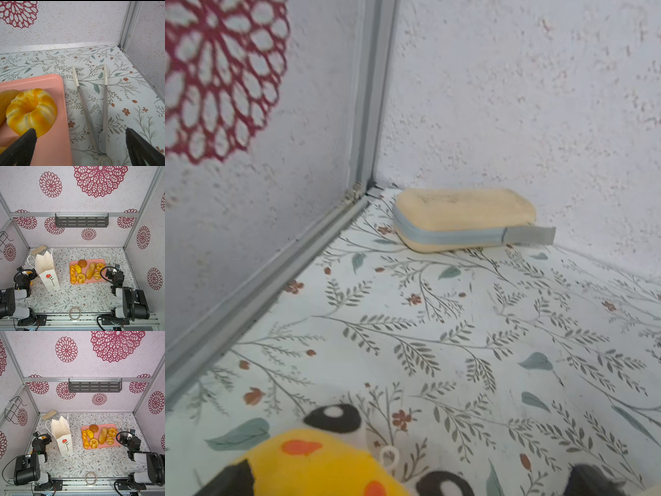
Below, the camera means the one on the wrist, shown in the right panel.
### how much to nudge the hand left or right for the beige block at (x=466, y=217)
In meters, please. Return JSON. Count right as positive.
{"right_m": 0.065}

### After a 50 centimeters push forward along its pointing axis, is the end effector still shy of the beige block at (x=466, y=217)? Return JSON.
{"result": false}

